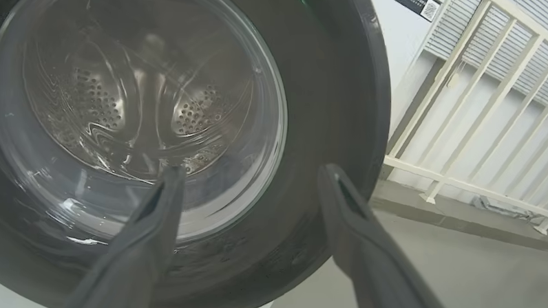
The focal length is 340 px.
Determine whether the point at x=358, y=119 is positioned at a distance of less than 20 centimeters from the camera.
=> No.
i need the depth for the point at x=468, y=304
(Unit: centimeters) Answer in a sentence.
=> The camera sees the point at x=468, y=304 at a depth of 118.2 centimeters.
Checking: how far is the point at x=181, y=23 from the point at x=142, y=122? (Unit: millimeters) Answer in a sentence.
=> A string stretched from the point at x=181, y=23 to the point at x=142, y=122 would measure 136 millimeters.
